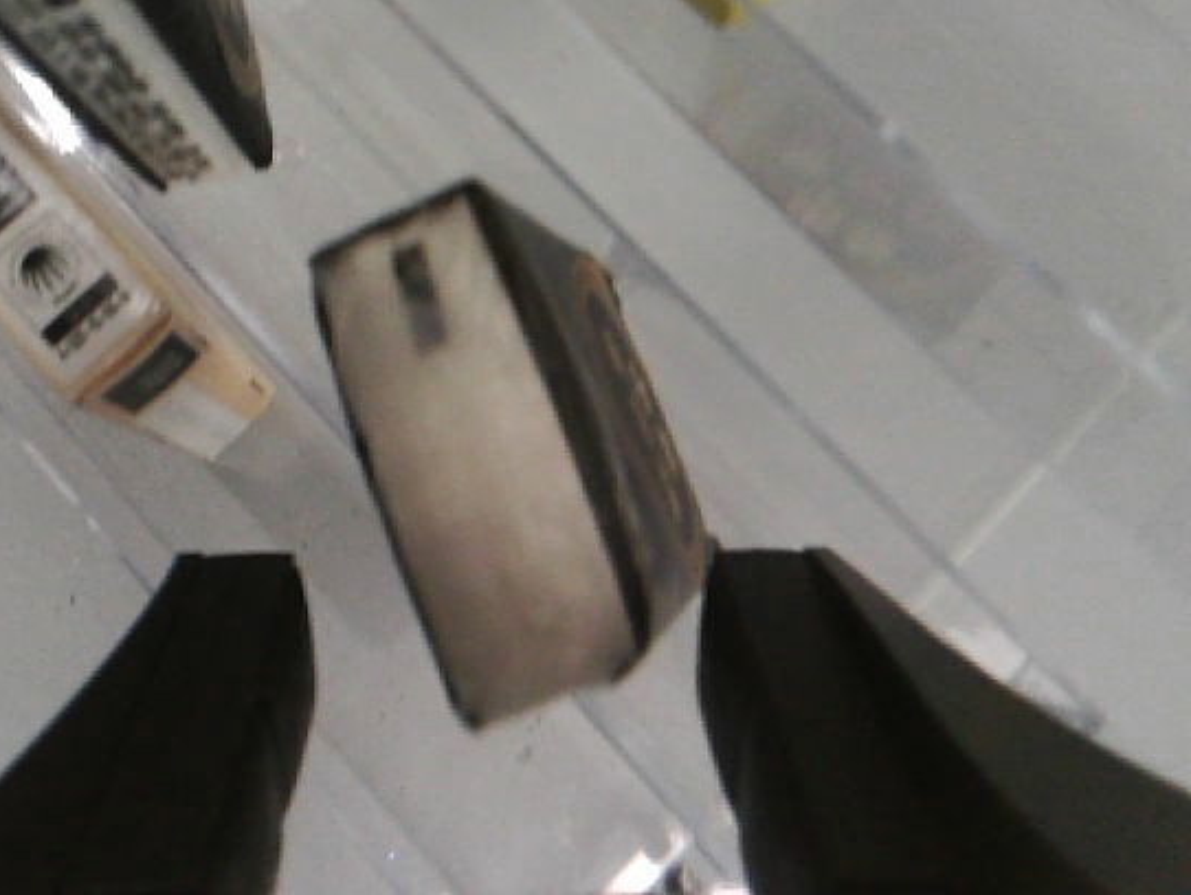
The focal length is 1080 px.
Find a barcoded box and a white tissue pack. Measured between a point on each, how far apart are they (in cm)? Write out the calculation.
Barcoded box: pixel (27, 238), depth ≈ 18.8 cm
White tissue pack: pixel (477, 469), depth ≈ 11.7 cm
Difference across the image ≈ 8.4 cm
Depth difference = 18.8 − 11.7 = 7.1 cm
Total distance = √(difference across the image² + depth difference²) = √(8.4² + 7.1²) = 11.0 cm
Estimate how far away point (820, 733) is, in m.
0.087
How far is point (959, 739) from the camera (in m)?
0.078
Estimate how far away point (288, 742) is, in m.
0.104
